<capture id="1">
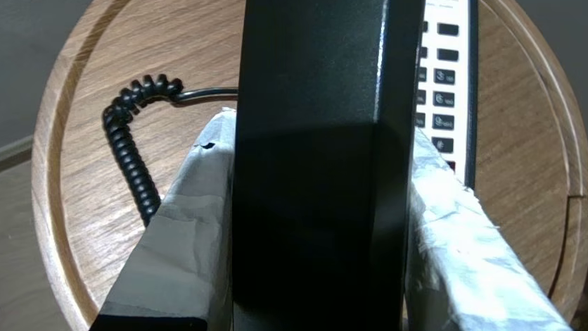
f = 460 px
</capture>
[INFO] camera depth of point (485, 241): 92 millimetres
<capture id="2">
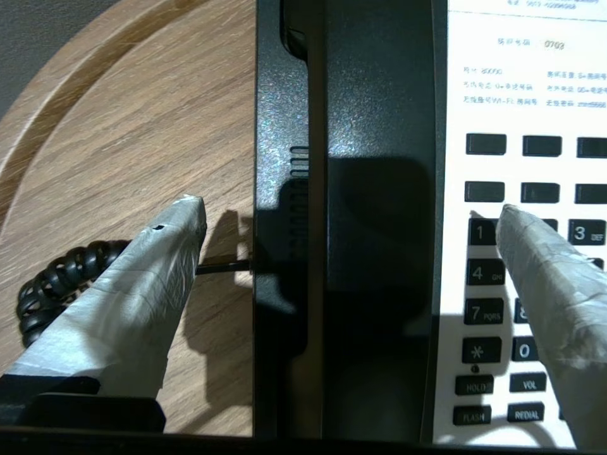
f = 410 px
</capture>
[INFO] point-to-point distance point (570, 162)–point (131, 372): 167 millimetres
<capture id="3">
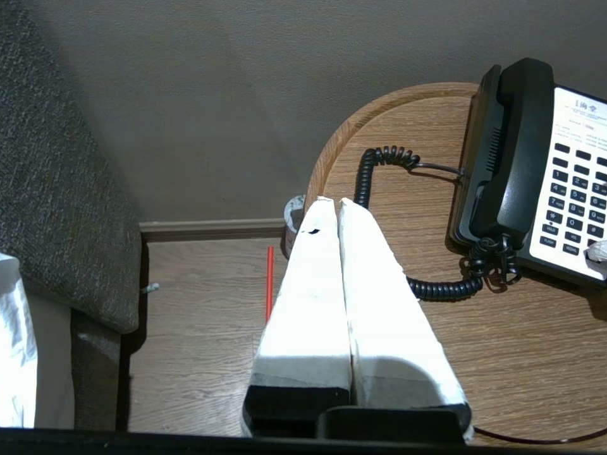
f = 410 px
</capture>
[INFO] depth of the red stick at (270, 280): 1011 millimetres
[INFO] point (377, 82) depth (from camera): 604 millimetres
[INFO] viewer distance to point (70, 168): 505 millimetres
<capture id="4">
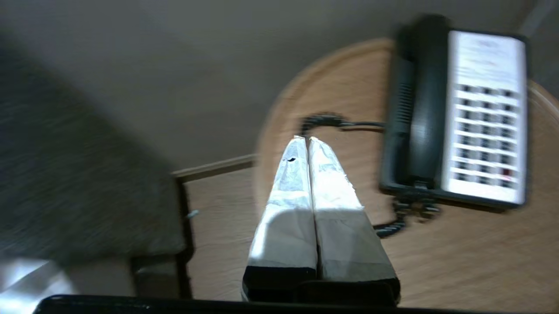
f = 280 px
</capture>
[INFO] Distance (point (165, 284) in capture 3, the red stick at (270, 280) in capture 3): 255 millimetres
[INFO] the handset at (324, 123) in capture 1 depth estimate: 102 millimetres
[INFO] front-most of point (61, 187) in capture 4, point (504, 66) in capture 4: Point (504, 66) in capture 4
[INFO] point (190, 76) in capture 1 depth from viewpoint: 315 millimetres
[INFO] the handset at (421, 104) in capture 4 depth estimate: 301 millimetres
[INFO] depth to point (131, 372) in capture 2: 87 millimetres
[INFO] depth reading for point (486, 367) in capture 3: 361 millimetres
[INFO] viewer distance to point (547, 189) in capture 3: 396 millimetres
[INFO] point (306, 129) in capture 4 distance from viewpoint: 366 millimetres
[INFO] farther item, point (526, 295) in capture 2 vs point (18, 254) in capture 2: Point (18, 254) in capture 2
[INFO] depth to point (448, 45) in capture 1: 305 millimetres
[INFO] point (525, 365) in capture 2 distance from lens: 160 millimetres
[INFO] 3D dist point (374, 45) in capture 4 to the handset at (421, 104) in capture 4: 151 millimetres
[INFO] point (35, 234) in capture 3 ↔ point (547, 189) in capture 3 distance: 509 millimetres
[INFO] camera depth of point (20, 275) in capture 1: 813 millimetres
